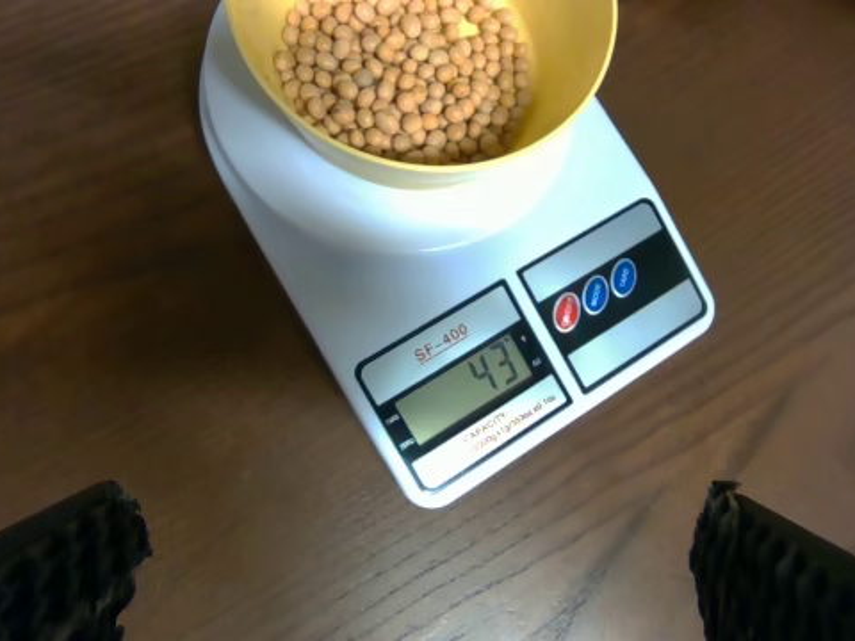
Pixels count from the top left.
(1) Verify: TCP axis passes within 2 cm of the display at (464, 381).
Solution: no
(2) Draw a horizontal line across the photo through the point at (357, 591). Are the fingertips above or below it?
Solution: above
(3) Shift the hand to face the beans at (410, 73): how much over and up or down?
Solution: 0.4 cm to the left; 6.1 cm up
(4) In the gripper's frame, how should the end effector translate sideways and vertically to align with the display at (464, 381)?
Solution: 1.6 cm to the right; 4.4 cm down
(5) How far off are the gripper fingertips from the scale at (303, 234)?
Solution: approx. 14.4 cm
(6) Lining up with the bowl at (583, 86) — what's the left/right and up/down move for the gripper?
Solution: 5.0 cm to the right; 5.9 cm up
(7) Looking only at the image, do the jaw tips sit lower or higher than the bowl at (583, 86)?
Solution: lower
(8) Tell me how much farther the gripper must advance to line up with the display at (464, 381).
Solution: approx. 11.5 cm
